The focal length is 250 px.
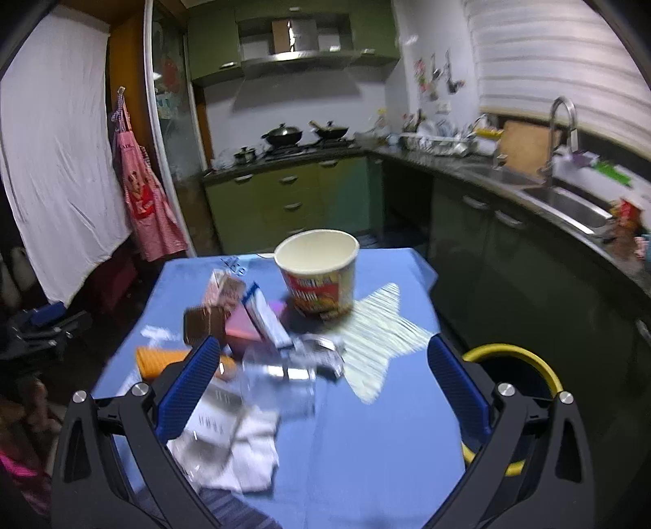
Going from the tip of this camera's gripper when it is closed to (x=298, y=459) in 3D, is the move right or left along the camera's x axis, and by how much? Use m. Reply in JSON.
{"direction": "left", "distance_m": 0.028}

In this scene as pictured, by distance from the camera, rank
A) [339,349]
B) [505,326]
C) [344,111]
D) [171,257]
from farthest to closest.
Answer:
[344,111]
[171,257]
[505,326]
[339,349]

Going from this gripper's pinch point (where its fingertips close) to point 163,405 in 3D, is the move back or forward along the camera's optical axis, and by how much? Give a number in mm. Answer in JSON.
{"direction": "back", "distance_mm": 70}

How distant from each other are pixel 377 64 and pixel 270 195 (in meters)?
1.65

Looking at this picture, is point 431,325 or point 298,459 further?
point 431,325

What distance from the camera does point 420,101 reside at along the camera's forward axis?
5.461 feet

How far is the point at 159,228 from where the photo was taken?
3.851ft

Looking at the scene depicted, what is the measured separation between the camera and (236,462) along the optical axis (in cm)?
20.8

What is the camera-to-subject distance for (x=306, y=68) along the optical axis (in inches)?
66.42

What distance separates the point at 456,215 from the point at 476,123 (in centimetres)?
85.8

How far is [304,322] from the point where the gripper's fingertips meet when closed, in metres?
0.29

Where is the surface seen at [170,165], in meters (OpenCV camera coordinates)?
(-0.873, -0.583, 1.158)

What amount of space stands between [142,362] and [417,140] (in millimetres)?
1784

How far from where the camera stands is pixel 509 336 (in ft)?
2.37

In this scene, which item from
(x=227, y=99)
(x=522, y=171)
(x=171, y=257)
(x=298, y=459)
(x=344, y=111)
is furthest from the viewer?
(x=344, y=111)

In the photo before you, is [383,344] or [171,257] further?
[171,257]

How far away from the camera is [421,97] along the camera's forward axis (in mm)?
1628

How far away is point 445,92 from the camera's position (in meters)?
1.34

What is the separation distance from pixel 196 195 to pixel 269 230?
664 millimetres

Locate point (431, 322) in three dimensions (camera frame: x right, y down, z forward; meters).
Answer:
(0.174, 0.090, 0.367)

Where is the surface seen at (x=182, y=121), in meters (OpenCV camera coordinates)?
(-0.987, -1.022, 1.332)

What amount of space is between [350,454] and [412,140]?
1.78 metres

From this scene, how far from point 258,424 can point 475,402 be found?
266mm

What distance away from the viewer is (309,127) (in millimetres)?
2067

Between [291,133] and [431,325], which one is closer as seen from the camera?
[431,325]

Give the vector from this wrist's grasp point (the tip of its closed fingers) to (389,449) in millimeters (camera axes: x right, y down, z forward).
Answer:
(73, 167, 87)

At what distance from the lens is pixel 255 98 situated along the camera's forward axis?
1.83m
